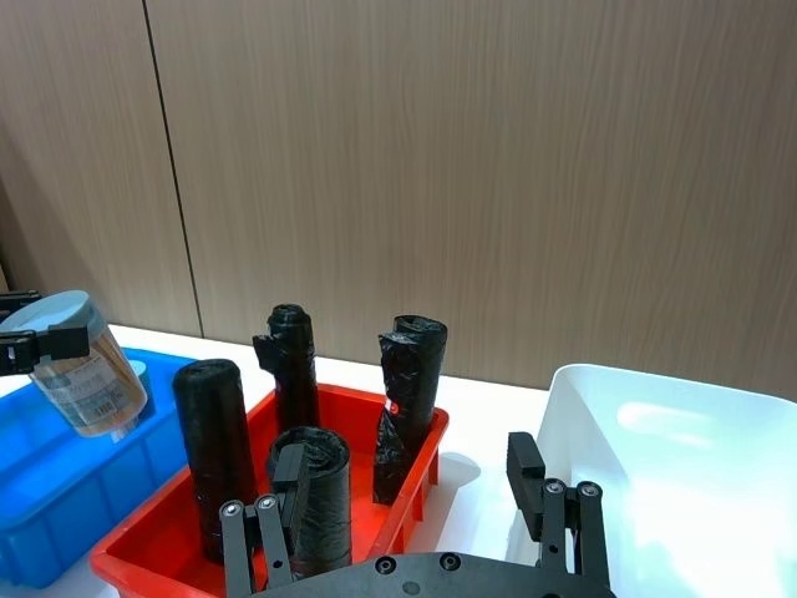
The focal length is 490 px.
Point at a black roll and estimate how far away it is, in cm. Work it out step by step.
Pixel: (208, 395)
Edges: (189, 464), (251, 455)
Size in pixels = sqrt((251 - 189)^2 + (464 - 455)^2) = 63 px
True size: about 4.2 cm
Depth = focal length * true size / size in pixels = 490 * 4.2 / 63 = 32.7 cm
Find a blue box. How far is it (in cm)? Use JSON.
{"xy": [70, 486], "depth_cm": 36.5}
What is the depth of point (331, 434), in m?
0.273
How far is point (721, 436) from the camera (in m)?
0.406
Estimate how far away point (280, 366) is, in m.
0.440
